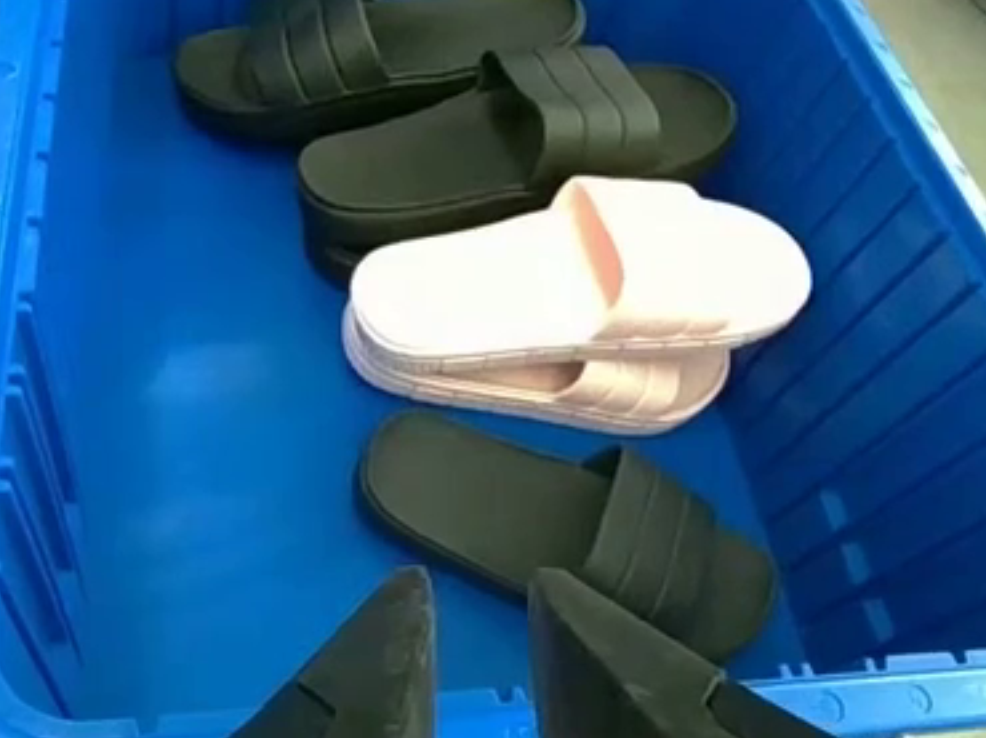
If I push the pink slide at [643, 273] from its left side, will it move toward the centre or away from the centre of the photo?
away from the centre
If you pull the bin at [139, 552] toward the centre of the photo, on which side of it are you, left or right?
right
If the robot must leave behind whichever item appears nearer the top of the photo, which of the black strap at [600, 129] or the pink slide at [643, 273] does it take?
the pink slide
